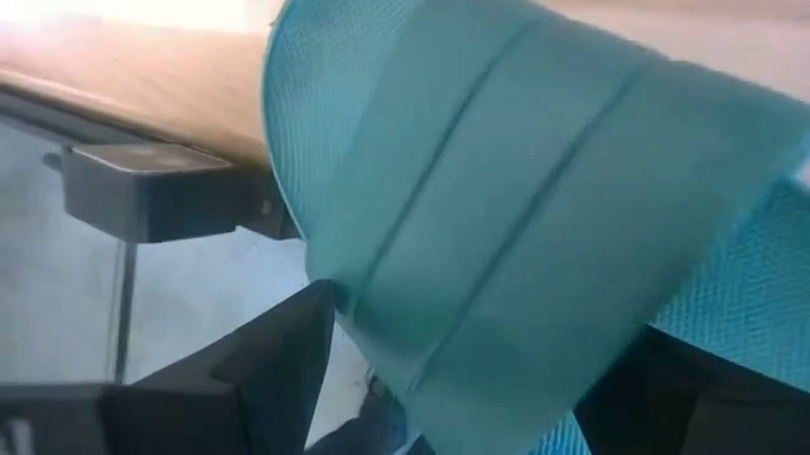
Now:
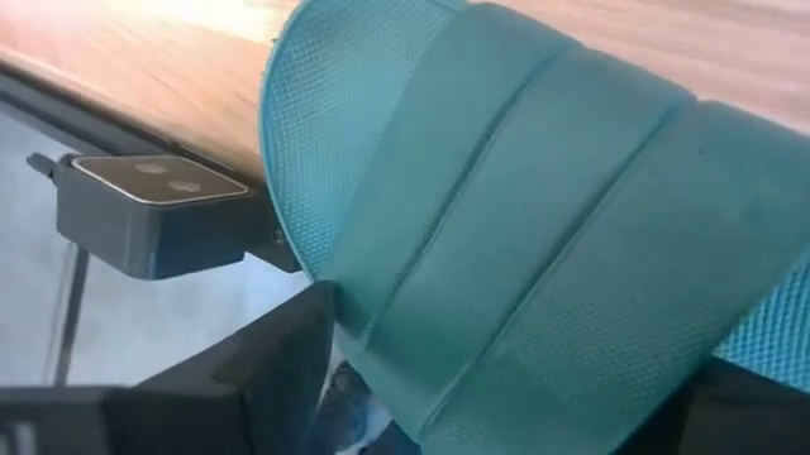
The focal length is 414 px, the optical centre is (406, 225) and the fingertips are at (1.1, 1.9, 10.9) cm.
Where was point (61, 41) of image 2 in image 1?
[63, 59]
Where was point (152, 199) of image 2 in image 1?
[140, 170]
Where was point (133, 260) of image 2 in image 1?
[129, 226]
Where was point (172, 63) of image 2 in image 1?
[165, 67]
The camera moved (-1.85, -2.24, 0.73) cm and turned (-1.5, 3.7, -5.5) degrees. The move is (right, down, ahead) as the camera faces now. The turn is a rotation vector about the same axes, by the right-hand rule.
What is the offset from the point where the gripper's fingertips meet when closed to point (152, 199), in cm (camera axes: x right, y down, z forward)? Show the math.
Same point in image 1: (140, 170)
Lens distortion: small
With the camera's turn undone = (140, 170) rotated by (1.5, -3.7, 5.5) degrees = (107, 128)
Shift in y = 128 − 199 = -71 px
Pixels from centre = 128 − 225 = -97 px
Depth = (focal length × move down − pixels from centre × move ahead) ÷ shift = (414 × (-2.24) − (-97) × 0.73) ÷ (-71) = (-927.36 − (-70.81)) ÷ (-71) = -856.55 ÷ (-71) = 12.1 cm
Right of the camera = (x − centre x) × depth ÷ focal length = (152 − 406) × 12.1 ÷ 414 = -7.4 cm
Down from the camera = (y − centre y) × depth ÷ focal length = (199 − 225) × 12.1 ÷ 414 = -0.8 cm
Offset = (right, down, depth) − fingertips = (-7.4, -0.8, 12.1) − (1.1, 1.9, 10.9) = (-8.5, -2.7, 1.2) cm
Between the fingers? no
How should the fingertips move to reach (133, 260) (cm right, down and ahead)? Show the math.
Same point in image 1: (129, 226)
Lens distortion: small
With the camera's turn undone = (129, 226) rotated by (1.5, -3.7, 5.5) degrees = (90, 186)
Shift in y = 186 − 260 = -74 px
Pixels from centre = 186 − 225 = -39 px
Depth = (focal length × move down − pixels from centre × move ahead) ÷ shift = (414 × (-2.24) − (-39) × 0.73) ÷ (-74) = (-927.36 − (-28.47)) ÷ (-74) = -898.89 ÷ (-74) = 12.1 cm
Right of the camera = (x − centre x) × depth ÷ focal length = (133 − 406) × 12.1 ÷ 414 = -8.0 cm
Down from the camera = (y − centre y) × depth ÷ focal length = (260 − 225) × 12.1 ÷ 414 = 1.0 cm
Offset = (right, down, depth) − fingertips = (-8.0, 1.0, 12.1) − (1.1, 1.9, 10.9) = (-9.1, -0.9, 1.2) cm
Between the fingers? no
